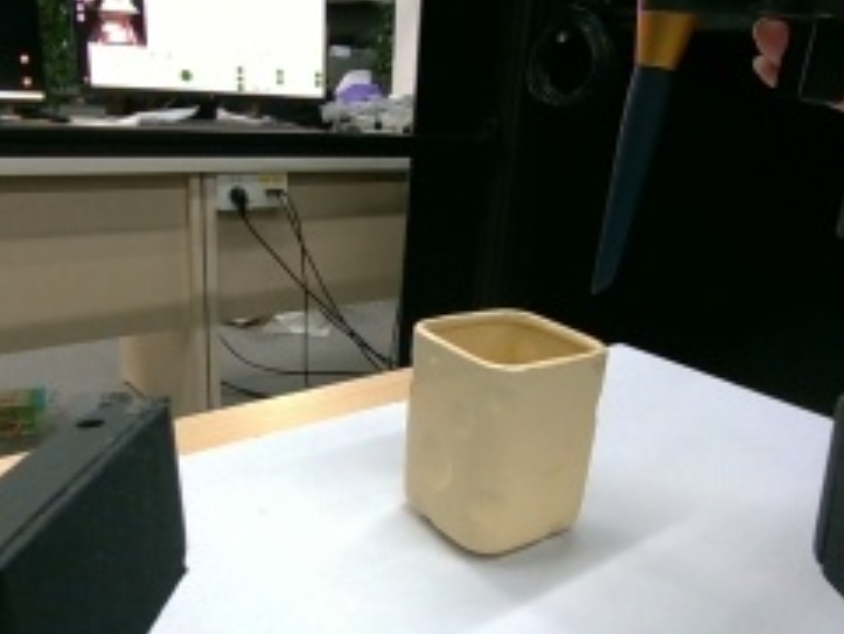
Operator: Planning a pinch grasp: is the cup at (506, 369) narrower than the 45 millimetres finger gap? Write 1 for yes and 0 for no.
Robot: 0
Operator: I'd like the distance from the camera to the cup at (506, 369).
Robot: Around 35.3 centimetres.
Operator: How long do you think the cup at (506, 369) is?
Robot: It's about 13.9 centimetres long.
